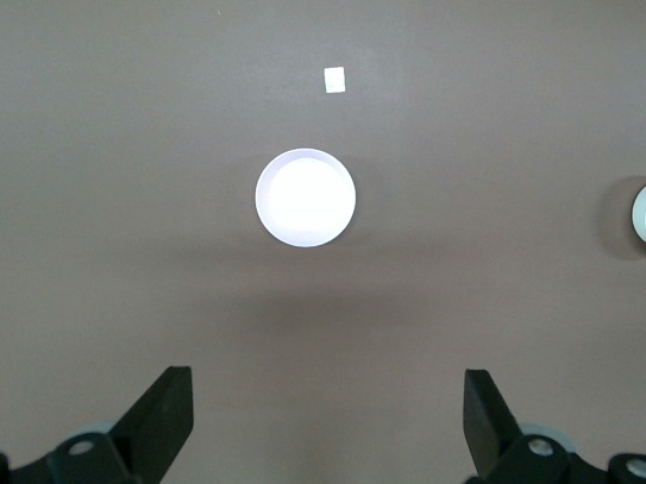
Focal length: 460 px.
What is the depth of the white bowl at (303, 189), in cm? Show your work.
Real size ≈ 12.0 cm
Opposite edges: (305, 149), (305, 246)
Size in the image = 246 - 149 = 97 px
Depth = focal length * real size / size in the image = 460 * 12.0 / 97 = 56.9 cm
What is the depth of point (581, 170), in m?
0.621
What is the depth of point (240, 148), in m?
0.584
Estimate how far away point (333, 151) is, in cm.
59.3
